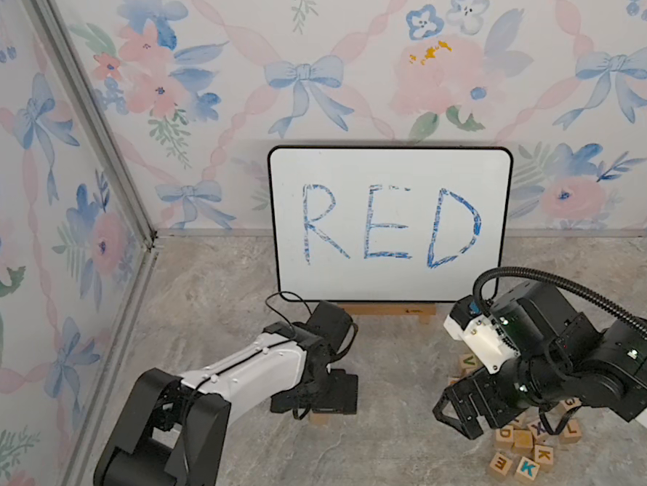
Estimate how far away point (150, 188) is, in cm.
117.5
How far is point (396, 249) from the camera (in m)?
1.002
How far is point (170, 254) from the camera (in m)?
1.207
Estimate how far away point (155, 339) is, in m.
1.061
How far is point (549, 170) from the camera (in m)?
1.147
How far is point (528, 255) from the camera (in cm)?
120.1
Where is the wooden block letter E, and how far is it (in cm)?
(501, 464), 87.5 cm
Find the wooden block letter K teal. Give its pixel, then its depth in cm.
(525, 471), 86.9 cm
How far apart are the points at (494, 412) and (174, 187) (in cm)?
87.9
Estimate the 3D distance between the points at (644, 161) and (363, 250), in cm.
62.6
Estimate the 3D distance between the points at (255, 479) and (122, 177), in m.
0.674
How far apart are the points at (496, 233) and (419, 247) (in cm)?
14.0
